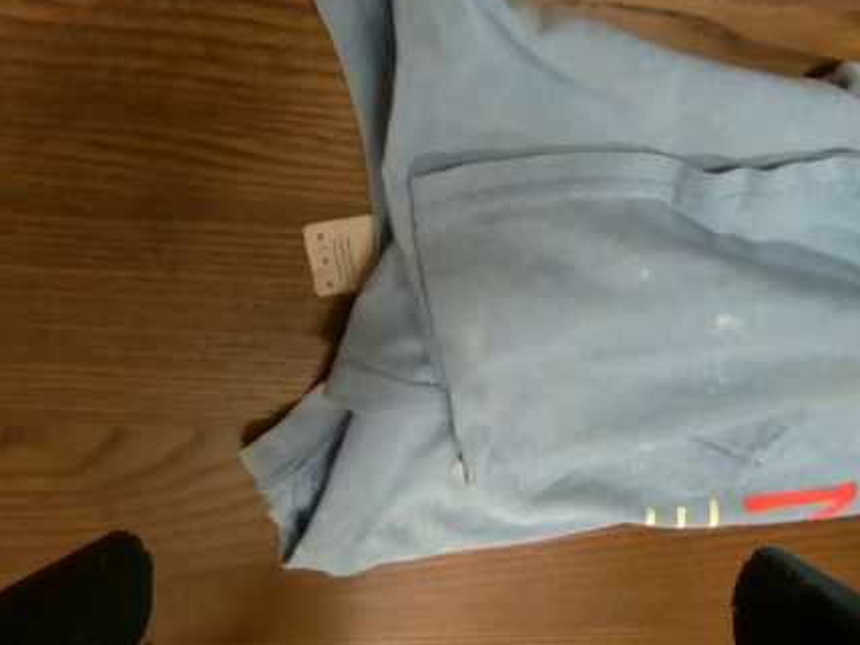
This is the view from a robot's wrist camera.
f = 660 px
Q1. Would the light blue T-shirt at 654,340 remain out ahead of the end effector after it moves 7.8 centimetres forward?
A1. yep

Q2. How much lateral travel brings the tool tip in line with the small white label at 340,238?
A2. 3.6 centimetres to the left

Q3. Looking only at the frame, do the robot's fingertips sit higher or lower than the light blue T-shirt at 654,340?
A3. lower

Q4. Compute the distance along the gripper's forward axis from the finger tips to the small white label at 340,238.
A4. approximately 14.4 centimetres

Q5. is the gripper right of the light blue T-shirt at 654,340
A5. nope

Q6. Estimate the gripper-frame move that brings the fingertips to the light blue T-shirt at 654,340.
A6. 7.3 centimetres to the right, then 2.9 centimetres down, then 13.6 centimetres forward

